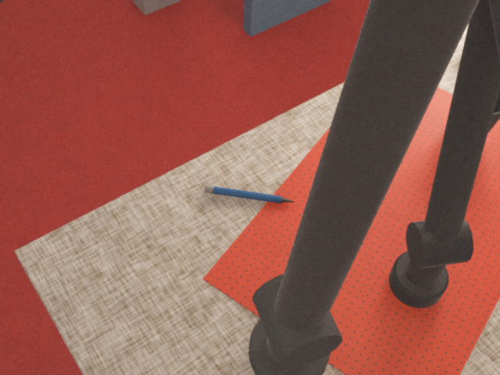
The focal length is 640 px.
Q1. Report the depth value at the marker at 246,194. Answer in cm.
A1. 98.0

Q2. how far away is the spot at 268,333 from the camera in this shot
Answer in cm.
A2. 73.9

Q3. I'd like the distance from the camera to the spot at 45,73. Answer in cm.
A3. 240.6

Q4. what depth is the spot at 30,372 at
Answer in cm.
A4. 176.5

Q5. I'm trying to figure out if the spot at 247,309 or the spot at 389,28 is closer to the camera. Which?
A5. spot at 389,28

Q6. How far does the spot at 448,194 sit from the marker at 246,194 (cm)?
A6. 33.3

